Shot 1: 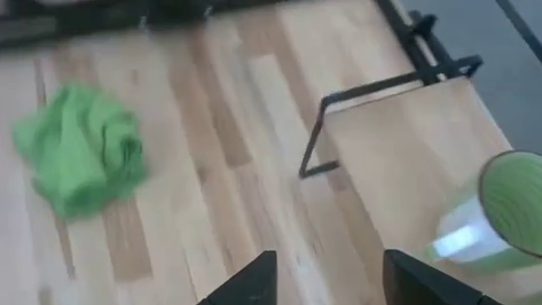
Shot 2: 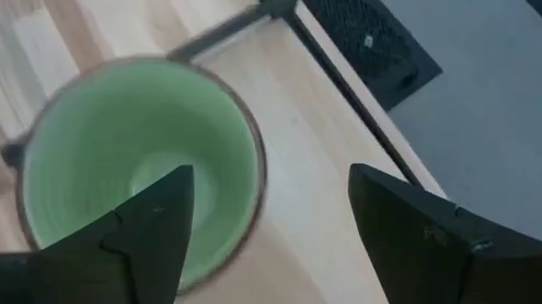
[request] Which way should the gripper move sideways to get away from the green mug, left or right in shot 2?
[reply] right
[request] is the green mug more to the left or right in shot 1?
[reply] right
